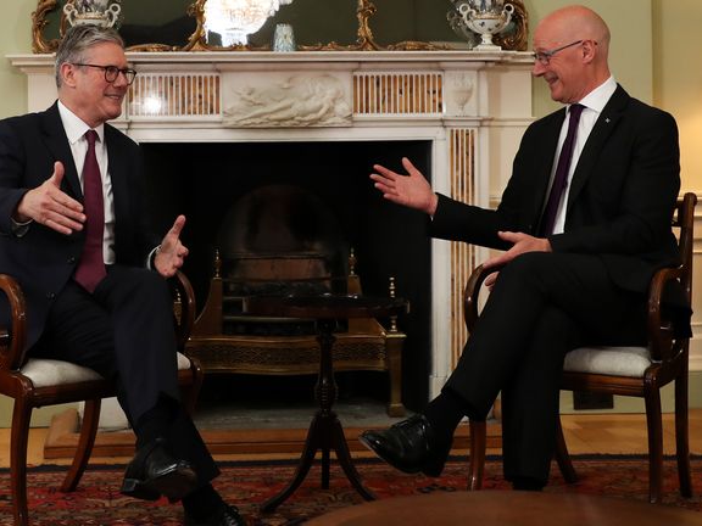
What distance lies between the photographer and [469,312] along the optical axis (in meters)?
3.42

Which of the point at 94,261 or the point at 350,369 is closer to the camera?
the point at 94,261

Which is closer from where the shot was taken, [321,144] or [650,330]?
[650,330]

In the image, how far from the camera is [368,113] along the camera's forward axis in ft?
15.1

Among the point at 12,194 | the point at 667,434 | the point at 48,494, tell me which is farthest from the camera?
the point at 667,434

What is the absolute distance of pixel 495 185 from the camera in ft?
15.6

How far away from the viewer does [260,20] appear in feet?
15.1

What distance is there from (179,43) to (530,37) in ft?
4.55

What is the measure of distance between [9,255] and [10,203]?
0.23m

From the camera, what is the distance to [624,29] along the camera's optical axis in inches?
190

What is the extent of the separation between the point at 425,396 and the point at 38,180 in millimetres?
1987

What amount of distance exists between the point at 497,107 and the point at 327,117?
69 cm

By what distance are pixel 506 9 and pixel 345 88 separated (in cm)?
72

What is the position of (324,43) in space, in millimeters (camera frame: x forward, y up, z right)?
(4616, 839, -100)

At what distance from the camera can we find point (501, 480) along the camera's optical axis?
148 inches

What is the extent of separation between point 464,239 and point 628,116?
22.2 inches

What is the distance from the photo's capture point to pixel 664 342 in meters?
3.17

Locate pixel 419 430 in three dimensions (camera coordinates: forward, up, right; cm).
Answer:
(289, -40, 16)

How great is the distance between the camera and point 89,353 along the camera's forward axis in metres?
3.10

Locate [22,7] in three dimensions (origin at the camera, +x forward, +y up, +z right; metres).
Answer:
(4.58, 0.97, -1.25)

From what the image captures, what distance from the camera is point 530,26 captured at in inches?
190

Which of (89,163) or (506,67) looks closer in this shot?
(89,163)

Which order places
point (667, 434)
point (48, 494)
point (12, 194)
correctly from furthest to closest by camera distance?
point (667, 434) > point (48, 494) > point (12, 194)
